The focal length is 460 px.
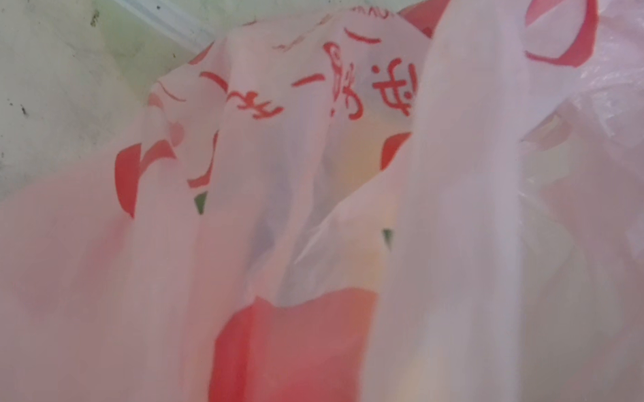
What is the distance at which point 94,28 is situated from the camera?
0.17 m

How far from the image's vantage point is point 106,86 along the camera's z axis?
0.17 metres

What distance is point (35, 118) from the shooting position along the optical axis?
14.7 centimetres

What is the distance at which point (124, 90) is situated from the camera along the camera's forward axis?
0.583ft

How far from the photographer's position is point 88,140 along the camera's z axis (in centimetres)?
16.0

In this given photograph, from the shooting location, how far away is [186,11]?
8.41 inches

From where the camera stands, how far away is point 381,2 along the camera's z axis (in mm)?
341

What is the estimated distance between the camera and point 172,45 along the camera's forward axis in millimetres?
202
